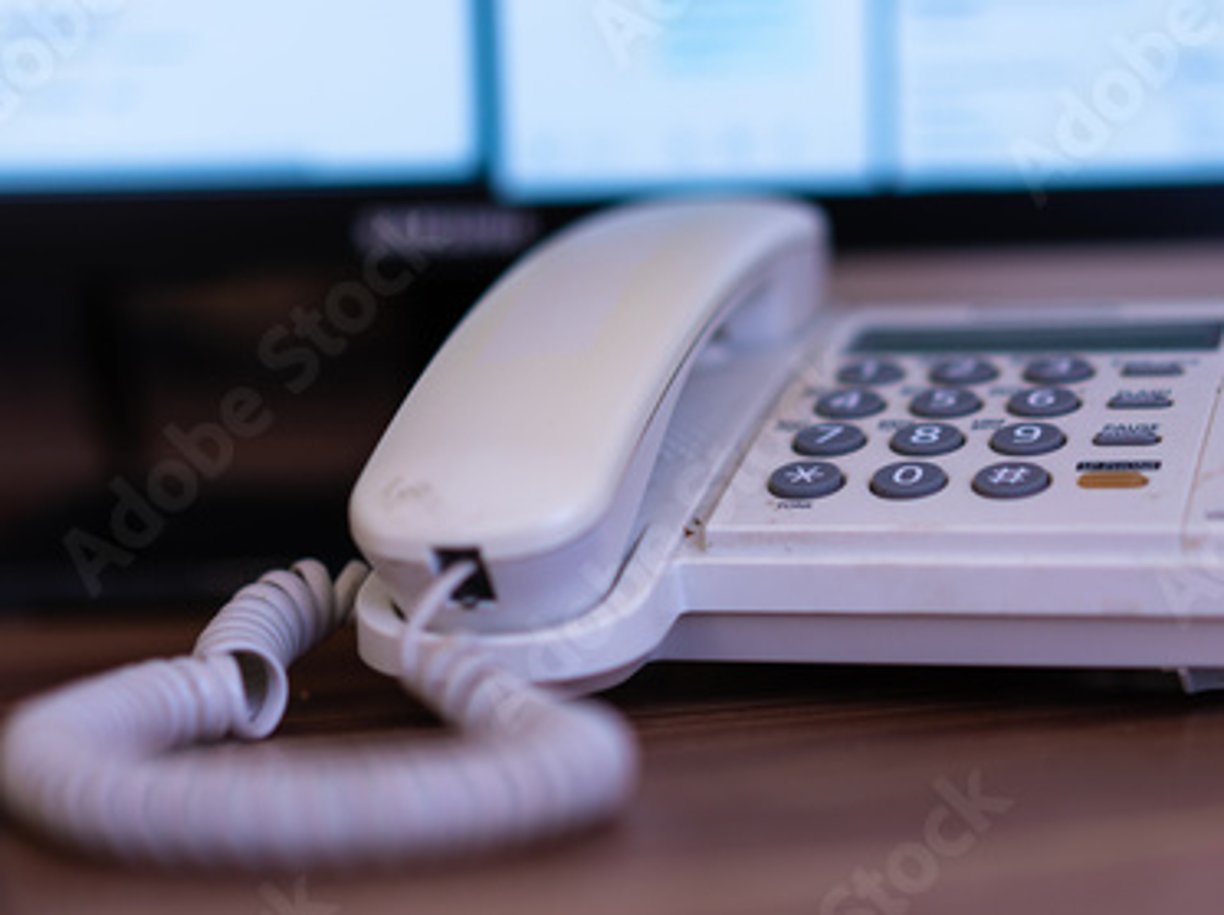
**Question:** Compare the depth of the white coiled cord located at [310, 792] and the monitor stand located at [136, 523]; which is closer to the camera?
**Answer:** white coiled cord

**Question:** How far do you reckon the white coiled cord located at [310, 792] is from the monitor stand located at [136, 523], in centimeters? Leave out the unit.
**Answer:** 24.1

